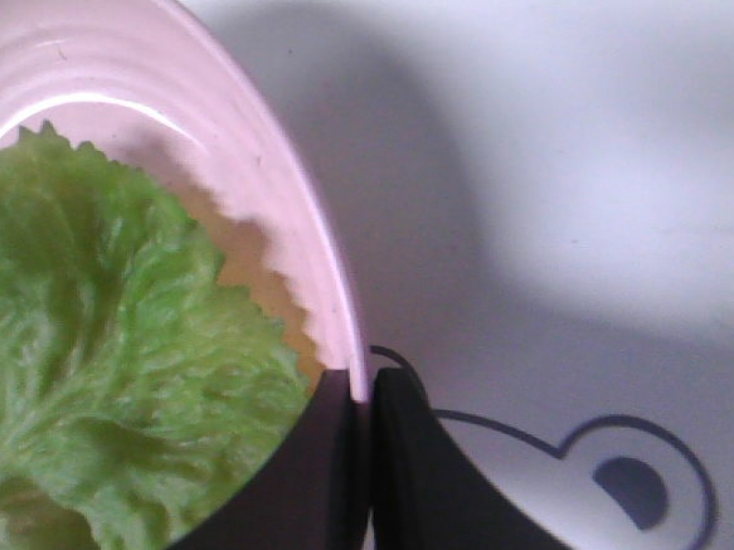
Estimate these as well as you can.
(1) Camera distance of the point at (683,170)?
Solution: 15.7cm.
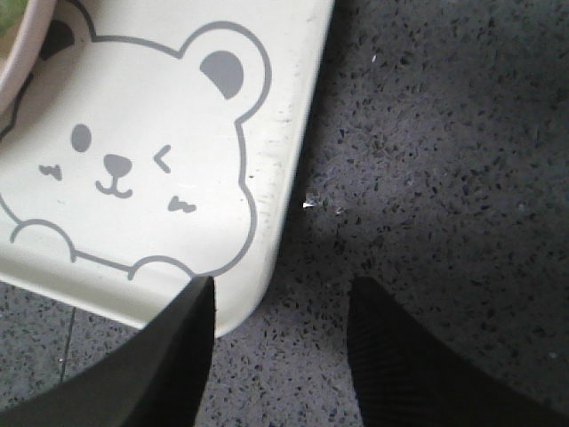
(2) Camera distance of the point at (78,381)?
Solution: 7.0cm.
